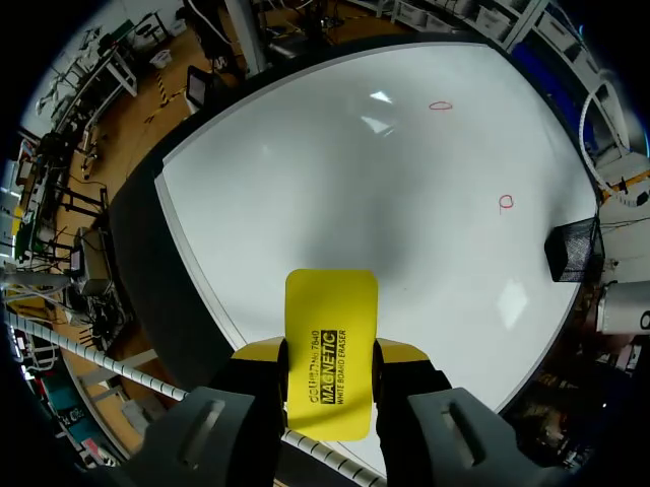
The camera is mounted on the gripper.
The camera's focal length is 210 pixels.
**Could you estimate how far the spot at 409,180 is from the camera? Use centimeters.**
20.8

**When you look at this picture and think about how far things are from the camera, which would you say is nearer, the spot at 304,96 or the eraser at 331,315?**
eraser at 331,315

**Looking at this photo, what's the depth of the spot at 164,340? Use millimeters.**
188

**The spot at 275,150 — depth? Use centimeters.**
21.1

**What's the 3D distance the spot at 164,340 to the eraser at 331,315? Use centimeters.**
24.0

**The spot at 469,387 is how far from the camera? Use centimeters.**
18.2

